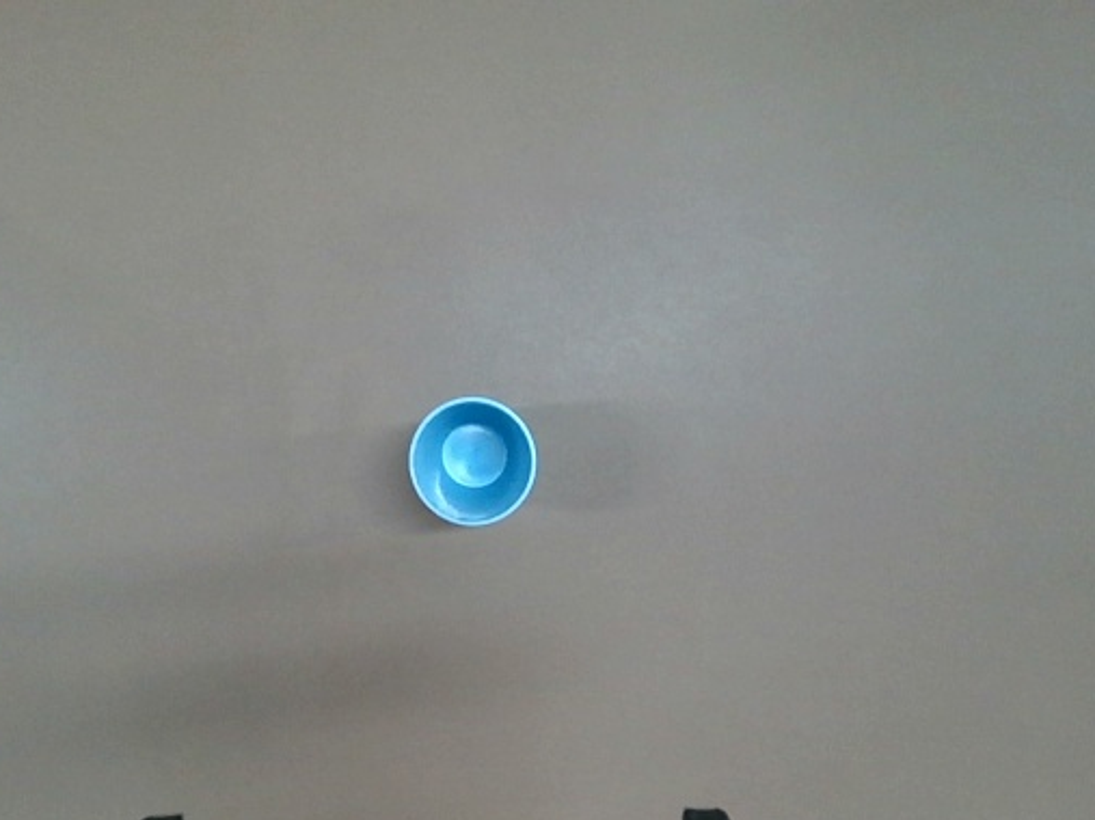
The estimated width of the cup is 0.09 meters.
